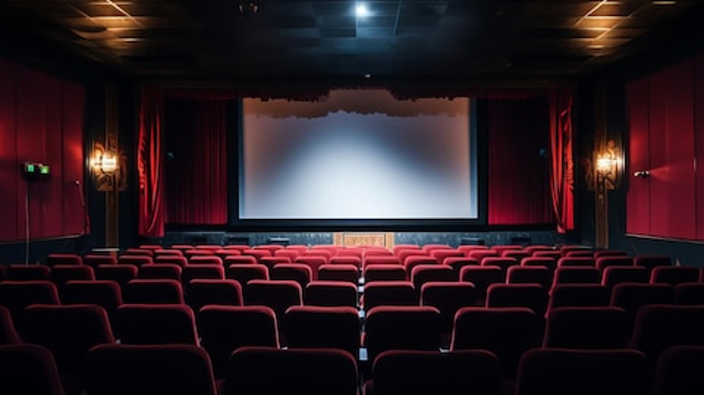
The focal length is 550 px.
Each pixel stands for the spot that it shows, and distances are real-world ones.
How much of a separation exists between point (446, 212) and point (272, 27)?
5699mm

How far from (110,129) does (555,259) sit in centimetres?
852

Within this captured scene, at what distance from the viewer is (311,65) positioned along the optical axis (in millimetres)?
10167

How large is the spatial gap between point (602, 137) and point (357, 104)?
16.2 ft

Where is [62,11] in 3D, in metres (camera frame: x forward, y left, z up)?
(7.23, 3.76, 2.42)

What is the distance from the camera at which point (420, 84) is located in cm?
1116

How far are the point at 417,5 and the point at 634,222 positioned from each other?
5.77 metres

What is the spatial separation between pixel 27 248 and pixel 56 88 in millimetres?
2675

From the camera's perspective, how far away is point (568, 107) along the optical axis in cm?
1110

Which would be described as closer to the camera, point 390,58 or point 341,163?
point 390,58

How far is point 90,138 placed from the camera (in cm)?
1002

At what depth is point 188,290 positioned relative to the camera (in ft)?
13.5

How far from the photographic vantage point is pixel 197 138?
466 inches

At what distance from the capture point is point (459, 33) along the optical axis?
812 cm

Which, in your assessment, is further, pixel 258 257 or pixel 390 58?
pixel 390 58

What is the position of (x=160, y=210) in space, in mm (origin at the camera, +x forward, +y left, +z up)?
(11358, 3947, -275)

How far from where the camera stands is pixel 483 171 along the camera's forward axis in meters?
11.8

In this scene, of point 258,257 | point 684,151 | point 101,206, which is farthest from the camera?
point 101,206

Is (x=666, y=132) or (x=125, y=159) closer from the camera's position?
(x=666, y=132)

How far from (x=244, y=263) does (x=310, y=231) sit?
568 centimetres

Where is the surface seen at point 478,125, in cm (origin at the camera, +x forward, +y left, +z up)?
(1180, -275, 155)

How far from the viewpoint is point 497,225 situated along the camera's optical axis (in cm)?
1178

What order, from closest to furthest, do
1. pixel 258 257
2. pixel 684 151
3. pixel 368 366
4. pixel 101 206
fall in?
1. pixel 368 366
2. pixel 258 257
3. pixel 684 151
4. pixel 101 206
